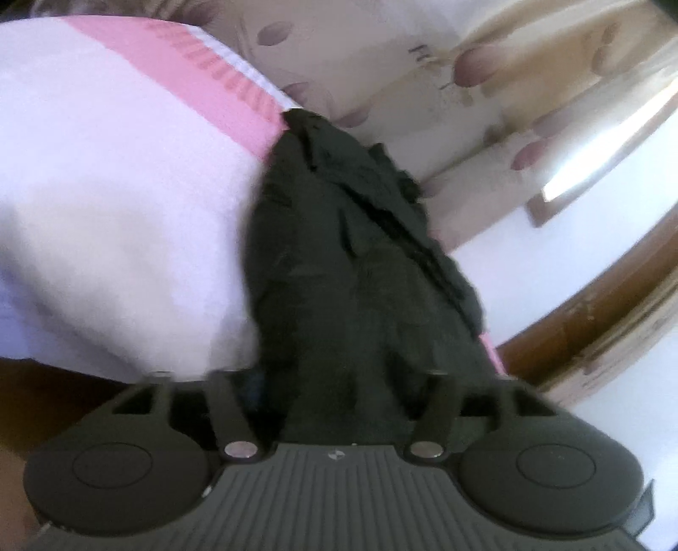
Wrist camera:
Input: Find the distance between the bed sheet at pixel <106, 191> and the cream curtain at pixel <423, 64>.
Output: 66.5 centimeters.
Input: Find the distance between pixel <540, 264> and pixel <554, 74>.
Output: 64.4 centimeters.
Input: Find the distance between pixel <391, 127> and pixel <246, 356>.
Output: 62.6 centimeters.
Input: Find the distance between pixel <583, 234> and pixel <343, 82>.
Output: 93.5 centimeters.
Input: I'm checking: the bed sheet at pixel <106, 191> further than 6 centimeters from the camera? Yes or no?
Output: Yes.
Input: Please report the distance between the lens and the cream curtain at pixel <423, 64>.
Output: 53.7 centimeters.
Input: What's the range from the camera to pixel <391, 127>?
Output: 62.1 centimeters.
